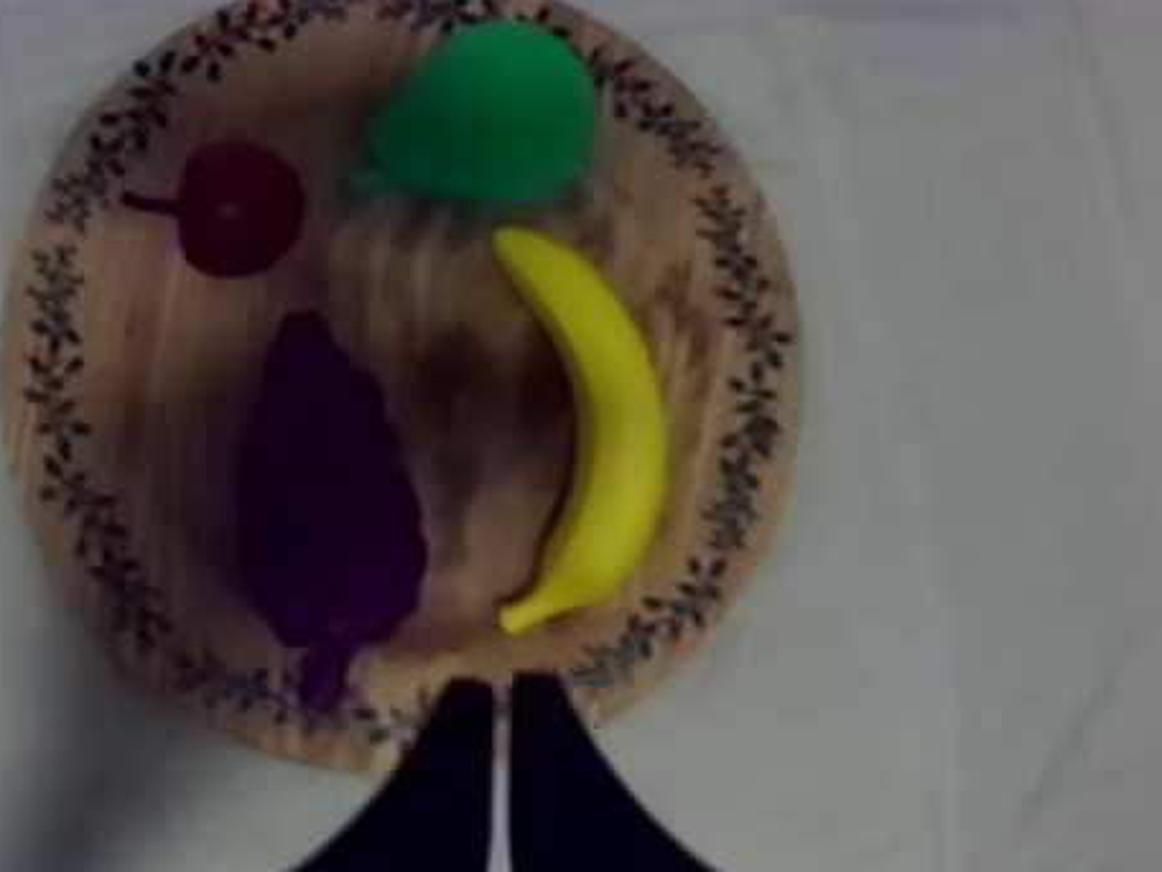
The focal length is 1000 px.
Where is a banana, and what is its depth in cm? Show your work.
Pixel: (602, 429)
Endpoints: (579, 257), (586, 606)
Apparent span = √((586 − 579)² + (606 − 257)²) = 349 px
Physical span ≈ 12.3 cm
Distance = focal length × physical span ÷ apparent span = 1000 × 12.3 ÷ 349 = 35.2 cm
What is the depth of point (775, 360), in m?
0.38
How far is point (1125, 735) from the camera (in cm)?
45.6
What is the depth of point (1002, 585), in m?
0.42
